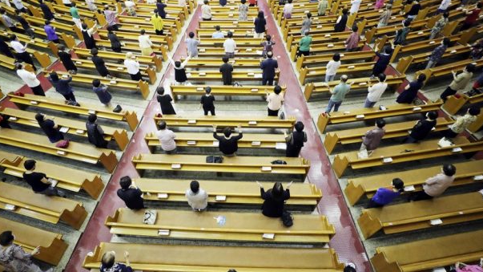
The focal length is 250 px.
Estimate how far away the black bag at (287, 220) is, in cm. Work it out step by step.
Endpoints: (286, 210), (286, 227)
Actual size ≈ 31.8 cm
Size in the image = 227 - 210 = 17 px
Depth = focal length · actual size / size in the image = 250 · 31.8 / 17 = 467.6 cm
